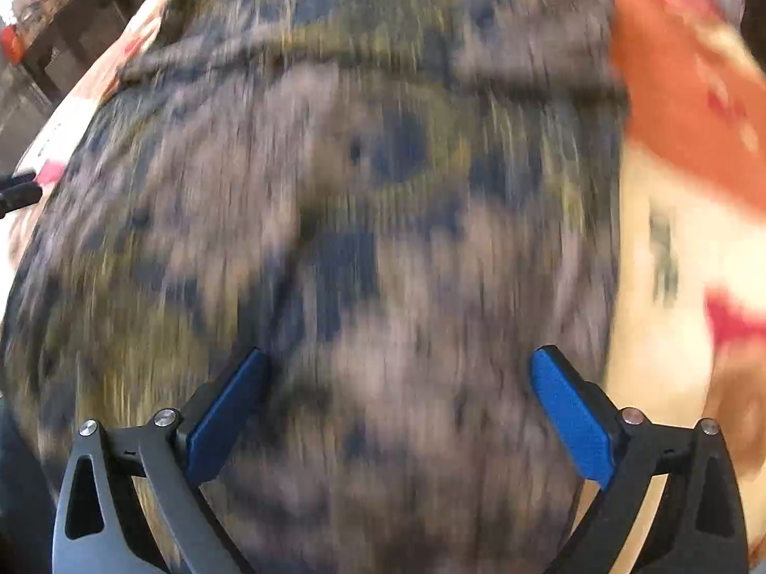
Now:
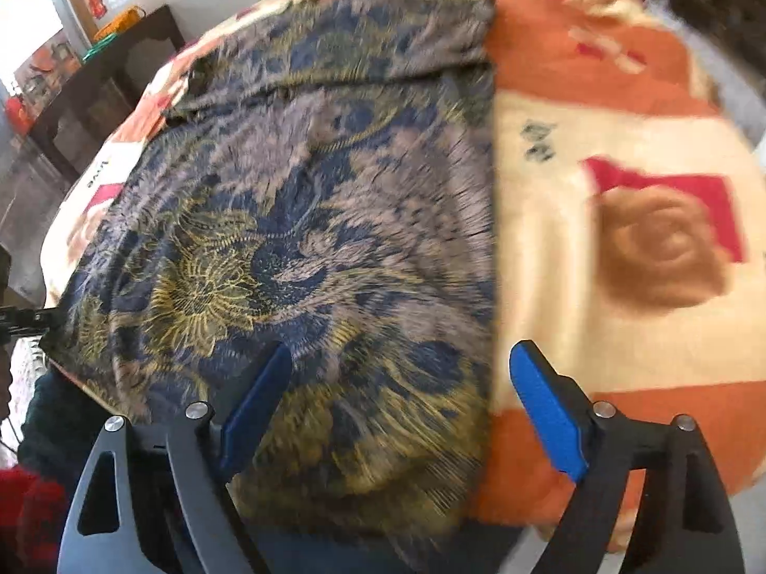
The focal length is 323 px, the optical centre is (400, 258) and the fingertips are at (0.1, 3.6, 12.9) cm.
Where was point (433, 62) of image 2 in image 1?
[540, 64]
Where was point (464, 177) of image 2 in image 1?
[581, 350]
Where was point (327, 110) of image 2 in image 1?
[340, 114]
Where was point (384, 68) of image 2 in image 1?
[448, 51]
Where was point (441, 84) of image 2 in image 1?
[547, 114]
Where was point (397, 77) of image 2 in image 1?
[473, 76]
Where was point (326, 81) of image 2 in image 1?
[345, 52]
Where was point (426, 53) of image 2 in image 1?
[527, 45]
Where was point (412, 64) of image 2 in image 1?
[502, 58]
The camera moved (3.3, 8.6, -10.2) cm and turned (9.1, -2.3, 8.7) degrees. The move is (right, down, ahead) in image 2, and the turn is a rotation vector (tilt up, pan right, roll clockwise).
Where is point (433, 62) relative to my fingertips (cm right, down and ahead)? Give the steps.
Same point in image 1: (540, 64)
Lens distortion: too large to triangulate
Depth by eye ~ 24.6 cm
Right of the camera ~ 2.9 cm
Down from the camera ~ -17.3 cm
From the fingertips = (right, down, depth) - fingertips = (2.9, -17.3, 24.6) - (0.1, 3.6, 12.9) = (2.8, -20.9, 11.7) cm
Is that point where the fingertips would close? no
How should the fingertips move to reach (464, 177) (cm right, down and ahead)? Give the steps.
Same point in image 1: (581, 350)
Lens distortion: large, but it mostly cancels out here
Corrected for the turn = (581, 350) rotated by (-9.1, 2.3, -8.7) degrees = (626, 379)
Disparity in y = 379 - 177 = 202 px
Pixels from centre = 379 - 258 = 121 px
Depth = (focal length * move down - pixels from centre * move ahead) / disparity = (323 * 8.6 - 121 * (-10.2)) / 202 = (2777.8 - (-1234.2)) / 202 = 4012 / 202 = 19.9 cm
Right of the camera ~ 4.1 cm
Down from the camera ~ -5.2 cm
From the fingertips = (right, down, depth) - fingertips = (4.1, -5.2, 19.9) - (0.1, 3.6, 12.9) = (4.0, -8.8, 7.0) cm
Is that point where the fingertips would close? no
